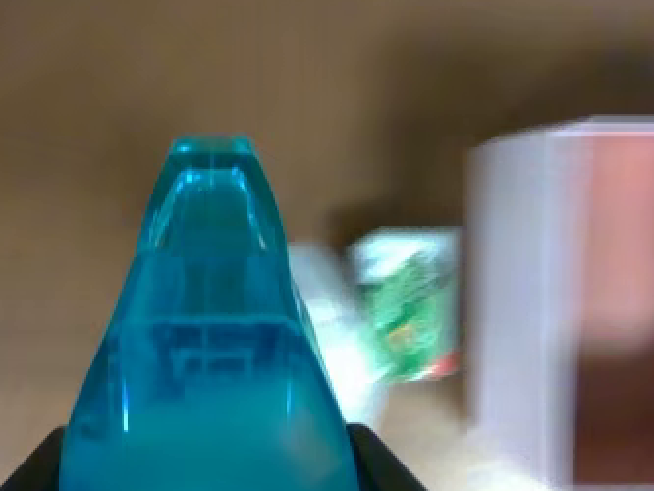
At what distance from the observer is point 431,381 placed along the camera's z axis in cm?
43.3

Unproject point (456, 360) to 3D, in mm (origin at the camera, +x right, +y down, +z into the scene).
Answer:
(82, 75, 437)

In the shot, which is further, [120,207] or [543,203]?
[120,207]

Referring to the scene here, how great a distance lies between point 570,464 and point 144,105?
12.86 inches

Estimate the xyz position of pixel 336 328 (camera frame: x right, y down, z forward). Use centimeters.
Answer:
(0.4, 5.1, 39.6)

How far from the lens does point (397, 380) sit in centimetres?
40.3

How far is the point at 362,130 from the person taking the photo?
1.366 ft

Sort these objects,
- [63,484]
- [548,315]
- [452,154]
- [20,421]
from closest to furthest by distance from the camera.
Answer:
[63,484] < [548,315] < [20,421] < [452,154]

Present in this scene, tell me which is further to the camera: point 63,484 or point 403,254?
point 403,254

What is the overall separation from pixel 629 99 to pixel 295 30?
0.741 ft

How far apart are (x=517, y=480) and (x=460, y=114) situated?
9.60 inches

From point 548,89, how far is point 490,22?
5.8 cm

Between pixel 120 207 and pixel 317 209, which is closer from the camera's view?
pixel 120 207

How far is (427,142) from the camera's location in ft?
1.398

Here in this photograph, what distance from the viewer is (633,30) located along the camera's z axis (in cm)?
45.3

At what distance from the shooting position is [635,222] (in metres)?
0.458

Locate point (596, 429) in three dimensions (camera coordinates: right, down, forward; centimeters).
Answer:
(17.4, 12.1, 45.6)

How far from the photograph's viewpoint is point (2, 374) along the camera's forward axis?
37.3 centimetres

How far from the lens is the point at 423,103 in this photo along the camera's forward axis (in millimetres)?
424

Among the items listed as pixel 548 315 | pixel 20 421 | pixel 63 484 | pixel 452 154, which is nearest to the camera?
pixel 63 484

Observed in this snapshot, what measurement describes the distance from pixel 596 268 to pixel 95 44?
35.6cm

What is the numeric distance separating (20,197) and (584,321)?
1.228ft

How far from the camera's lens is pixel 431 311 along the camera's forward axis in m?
0.403
